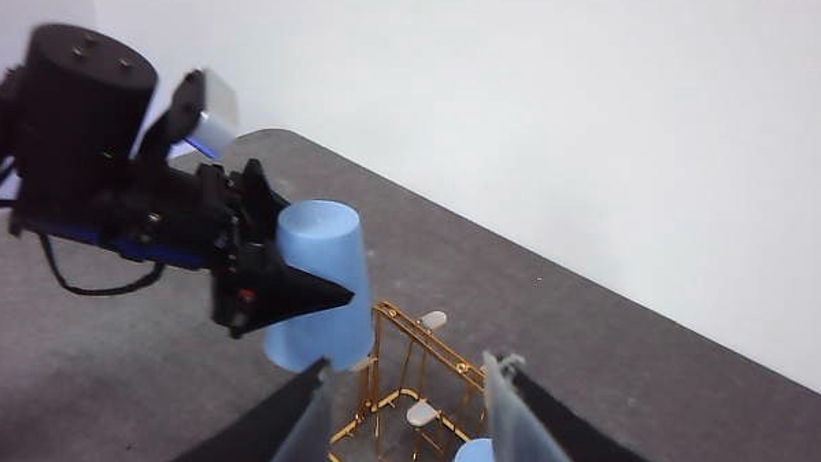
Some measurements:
1. How should I move, left or right, to get my gripper in line with the pale blue plastic cup located at 318,231? Use a full sentence.
Compared with the jaws, the pale blue plastic cup located at 318,231 is off to the left.
2. How far does the hand need to go straight ahead to be even with the pale blue plastic cup located at 318,231? Give it in centimetres. Use a full sentence.
Counting only the direction the gripper points, the pale blue plastic cup located at 318,231 is ahead of the jaw tips by 29.3cm.
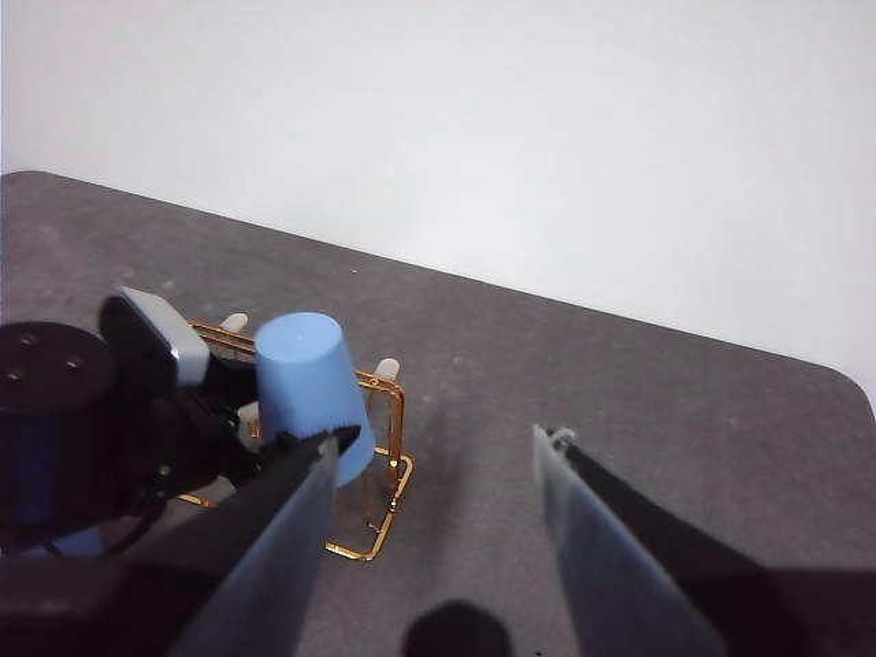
3. How should I move, left or right, to get my gripper in line with the pale blue plastic cup? Use a full sentence.
Compared with the jaws, the pale blue plastic cup is off to the left.
4. How far does the hand need to go straight ahead to be even with the pale blue plastic cup? Give it in centimetres. Use a full sentence.
Counting only the direction the gripper points, the pale blue plastic cup is ahead of the jaw tips by 19.7cm.
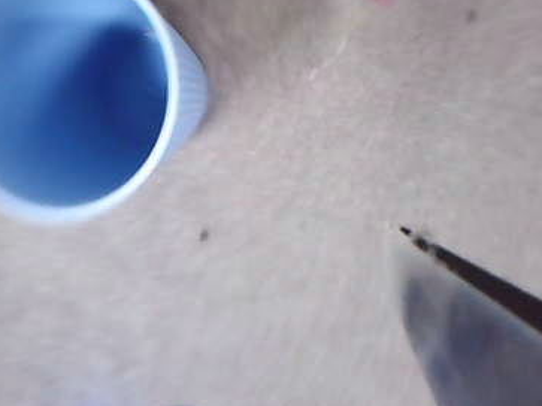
5. How should I move, left or right, to get my gripper in line with the pale blue plastic cup located at 67,90? Use a full sentence.
Compared with the jaws, the pale blue plastic cup located at 67,90 is off to the left.
6. How far does the hand need to go straight ahead to be even with the pale blue plastic cup located at 67,90? Give it in centimetres. Use a full sentence.
Counting only the direction the gripper points, the pale blue plastic cup located at 67,90 is ahead of the jaw tips by 17.1cm.
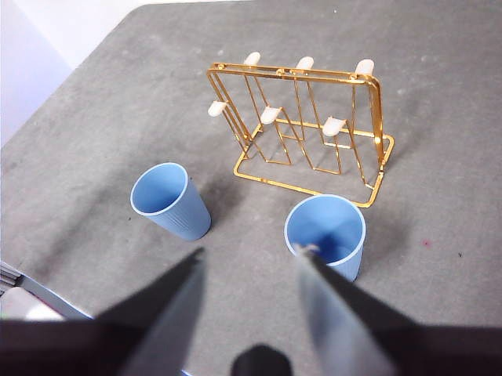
7. How should I move, left or right, to get my gripper in line with the pale blue plastic cup located at 165,195? Use a full sentence.
Compared with the jaws, the pale blue plastic cup located at 165,195 is off to the left.
8. How far does the hand need to go straight ahead to be even with the pale blue plastic cup located at 165,195? Give it in centimetres. Use a full sentence.
Counting only the direction the gripper points, the pale blue plastic cup located at 165,195 is ahead of the jaw tips by 37.8cm.
